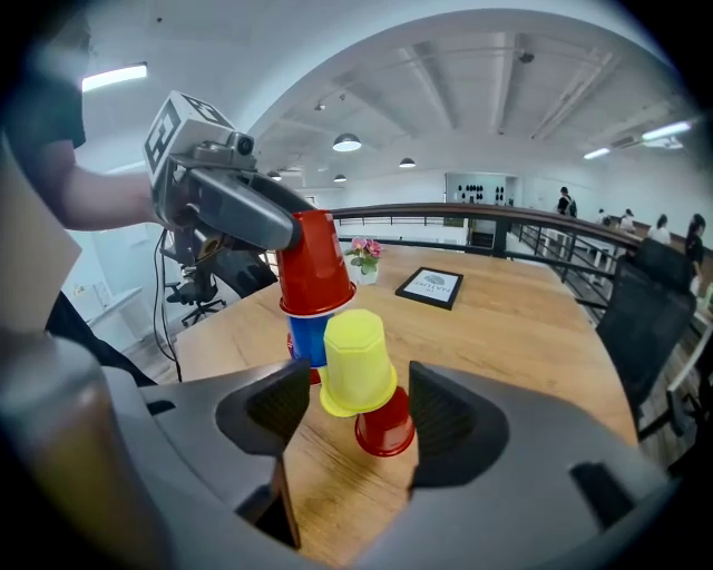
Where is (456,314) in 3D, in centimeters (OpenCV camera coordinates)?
(22.0, 7.5, 35.3)

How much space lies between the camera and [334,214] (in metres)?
1.199

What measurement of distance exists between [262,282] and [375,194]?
5.973 metres

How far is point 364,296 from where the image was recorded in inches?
18.17

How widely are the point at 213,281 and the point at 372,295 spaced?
7.684 feet

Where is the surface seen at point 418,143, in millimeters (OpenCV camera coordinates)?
(1804, -4320, 4212)

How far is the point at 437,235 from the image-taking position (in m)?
5.098

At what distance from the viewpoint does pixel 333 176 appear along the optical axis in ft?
19.329

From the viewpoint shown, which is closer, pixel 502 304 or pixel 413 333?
pixel 413 333

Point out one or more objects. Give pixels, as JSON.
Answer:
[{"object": "yellow cup", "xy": [358, 361]}]

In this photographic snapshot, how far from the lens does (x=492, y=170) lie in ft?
12.354

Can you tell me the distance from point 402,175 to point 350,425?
6.629 m

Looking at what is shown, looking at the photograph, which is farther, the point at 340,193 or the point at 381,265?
the point at 340,193

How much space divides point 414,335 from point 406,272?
0.312m

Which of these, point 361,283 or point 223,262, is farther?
point 223,262

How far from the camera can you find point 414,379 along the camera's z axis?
7.7cm

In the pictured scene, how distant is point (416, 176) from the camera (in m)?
5.118

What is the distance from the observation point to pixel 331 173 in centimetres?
574.9
